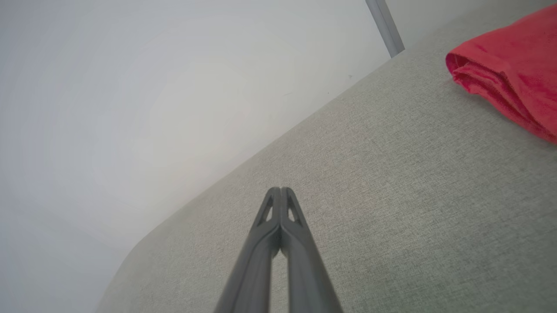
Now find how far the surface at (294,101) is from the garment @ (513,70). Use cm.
44
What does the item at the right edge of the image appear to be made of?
Soft, thin fabric.
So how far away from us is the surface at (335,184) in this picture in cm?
23
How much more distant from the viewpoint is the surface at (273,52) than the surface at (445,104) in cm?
29
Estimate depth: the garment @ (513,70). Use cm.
15
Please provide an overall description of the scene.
A grey, finely speckled surface stretches diagonally across the view, with a plain pale area beyond it at the upper left. A piece of red, folded cloth lies at the right edge, and a grey strip-like object is visible near the top. The dark jaws of a gripper extend upward from the bottom edge and meet at their tips.
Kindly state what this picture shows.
The picture shows a gripper with its tips together above a grey surface, with a folded red cloth lying off to the right.
